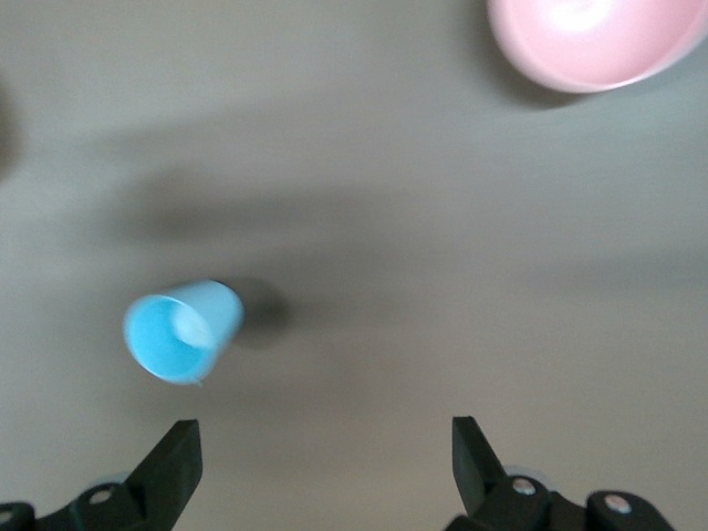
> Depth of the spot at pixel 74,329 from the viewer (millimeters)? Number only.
473
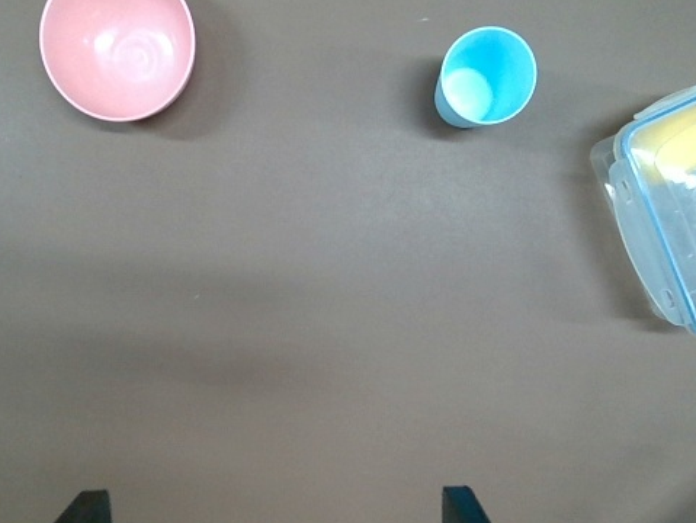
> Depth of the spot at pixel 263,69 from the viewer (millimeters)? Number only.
539
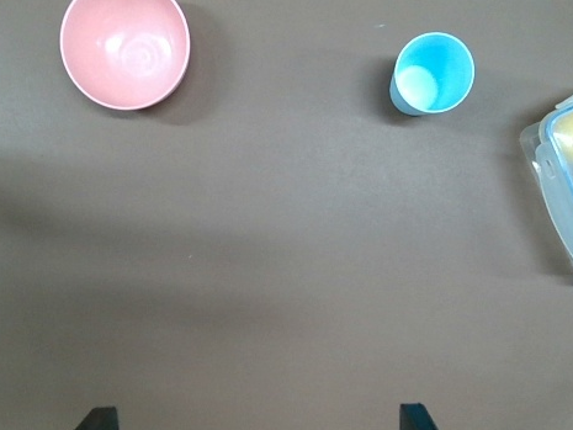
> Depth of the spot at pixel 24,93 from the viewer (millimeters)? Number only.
560
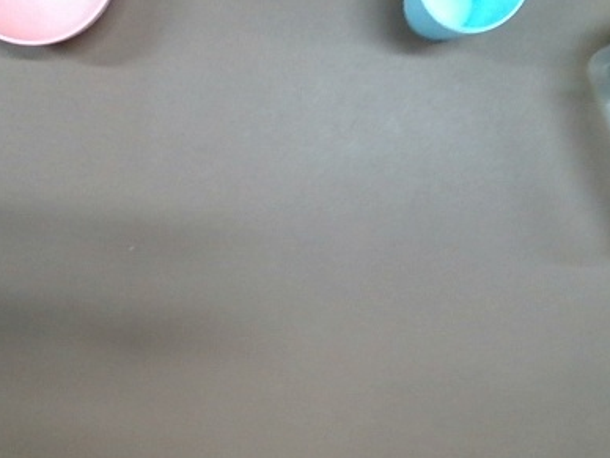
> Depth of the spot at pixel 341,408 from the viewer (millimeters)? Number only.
547
